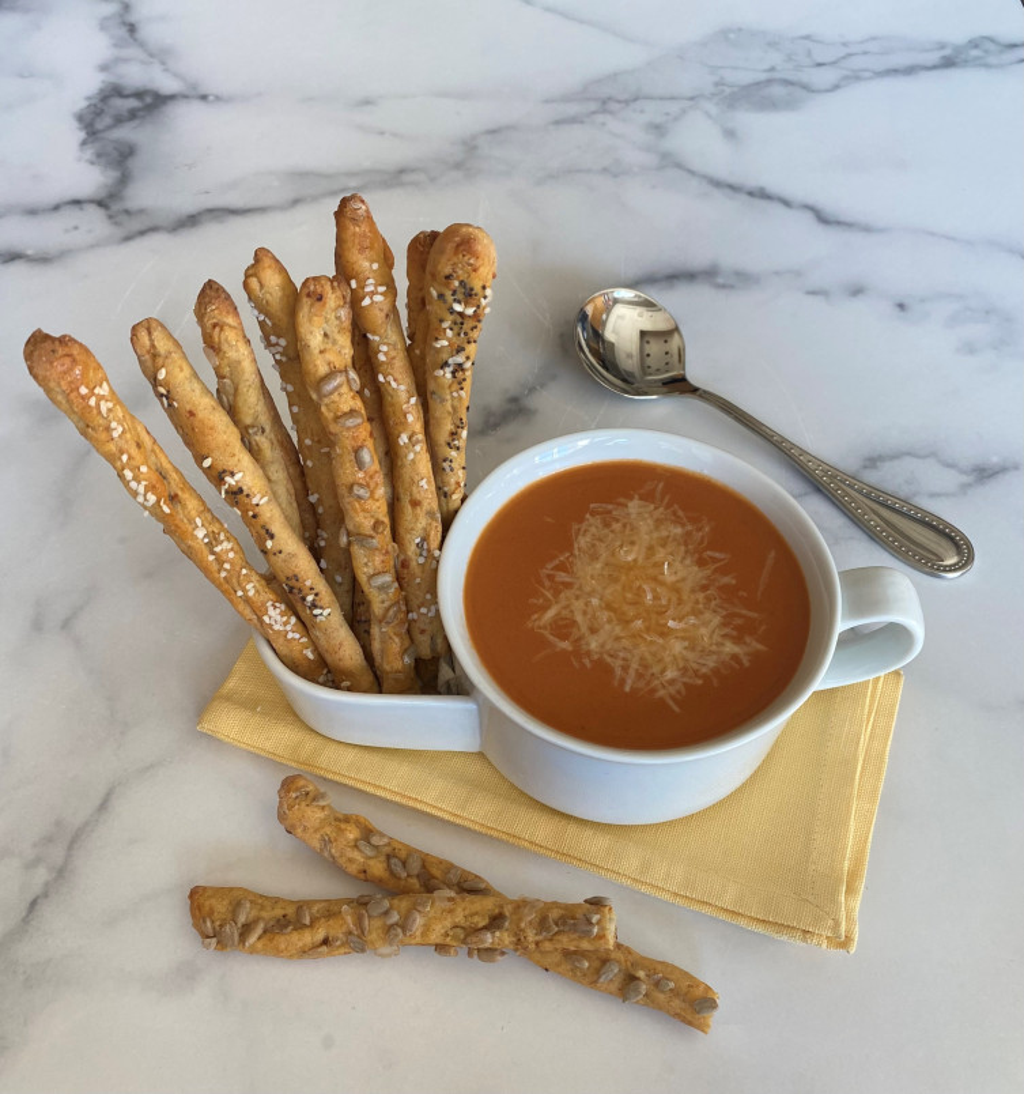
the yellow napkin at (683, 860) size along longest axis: 21.7 centimeters
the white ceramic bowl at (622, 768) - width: 12.2 centimeters
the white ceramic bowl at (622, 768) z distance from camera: 50.1 centimeters
